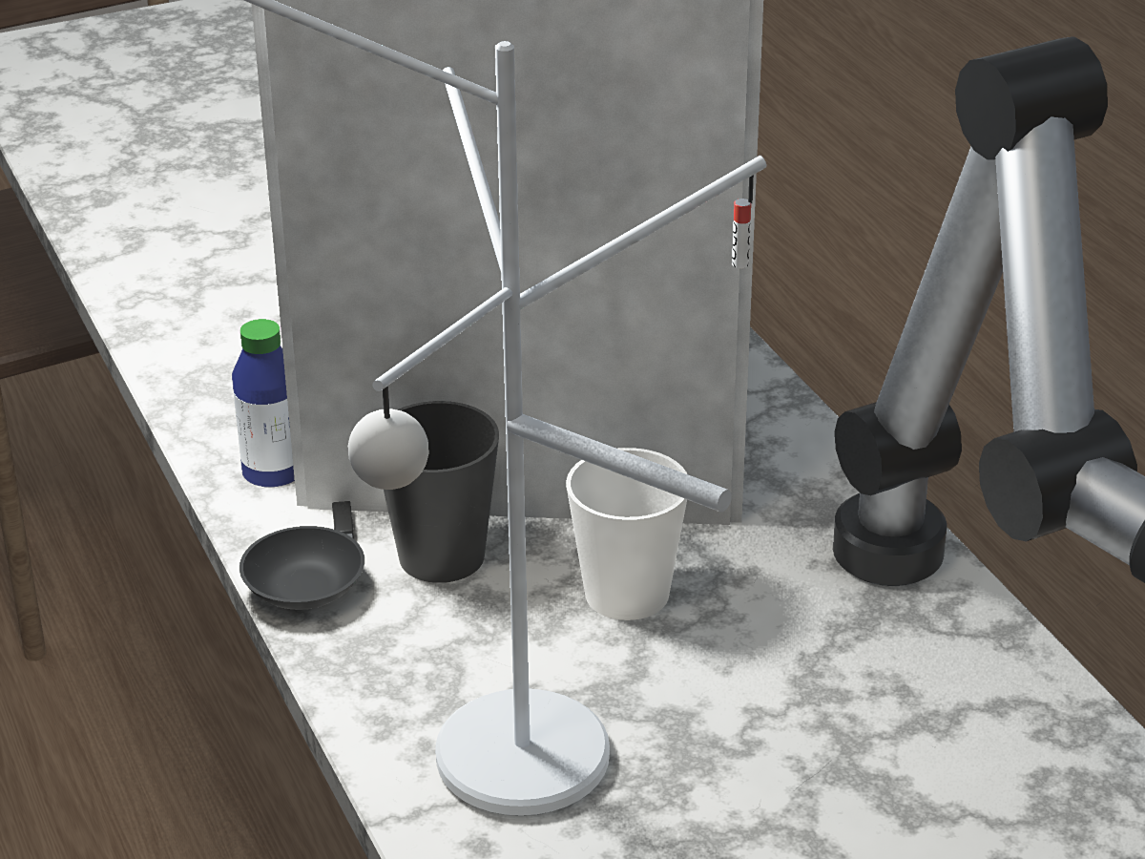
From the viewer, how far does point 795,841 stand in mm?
1496

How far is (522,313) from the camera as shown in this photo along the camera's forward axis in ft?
5.530

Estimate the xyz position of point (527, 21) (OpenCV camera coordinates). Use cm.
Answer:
(-3.0, -27.2, 155.7)

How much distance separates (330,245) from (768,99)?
2792 millimetres

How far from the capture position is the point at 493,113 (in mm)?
1597

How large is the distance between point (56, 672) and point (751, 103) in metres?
1.712

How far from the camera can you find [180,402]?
1.924 m

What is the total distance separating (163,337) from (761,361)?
51.3cm

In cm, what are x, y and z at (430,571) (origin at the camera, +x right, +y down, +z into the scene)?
(-10.4, 10.4, 171.4)

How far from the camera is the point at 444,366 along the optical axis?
1.716 meters

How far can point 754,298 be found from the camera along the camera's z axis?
12.361 feet

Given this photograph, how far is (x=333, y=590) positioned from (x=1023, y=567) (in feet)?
5.469

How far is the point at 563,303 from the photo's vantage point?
167.8cm

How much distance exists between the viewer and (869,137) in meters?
4.231

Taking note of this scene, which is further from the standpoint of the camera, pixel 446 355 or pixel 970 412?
pixel 970 412
